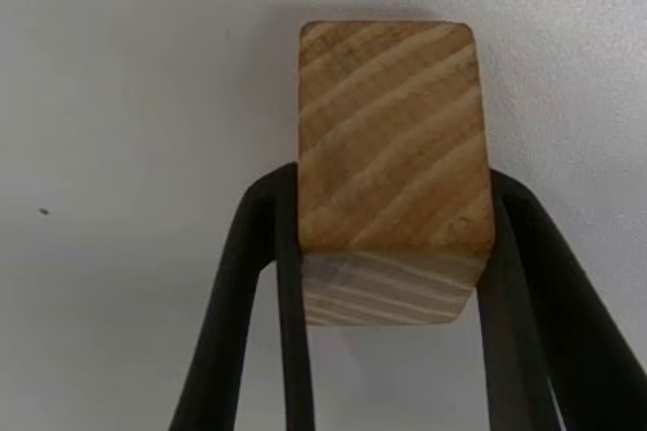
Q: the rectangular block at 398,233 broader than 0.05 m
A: Nope
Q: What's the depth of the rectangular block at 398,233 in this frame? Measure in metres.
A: 0.101 m
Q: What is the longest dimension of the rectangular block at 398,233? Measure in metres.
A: 0.043 m
